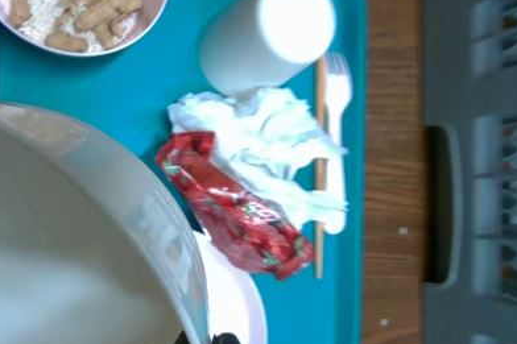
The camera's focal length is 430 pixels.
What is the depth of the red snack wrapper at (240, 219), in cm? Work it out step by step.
Real size ≈ 12.4 cm
Endpoints: (169, 139), (290, 274)
Size in the image = √((290 − 169)² + (274 − 139)²) = 181 px
Distance = focal length × real size ÷ size in the image = 430 × 12.4 ÷ 181 = 29.5 cm
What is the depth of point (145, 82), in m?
0.32
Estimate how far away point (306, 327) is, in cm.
37.3
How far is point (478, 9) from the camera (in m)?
0.36
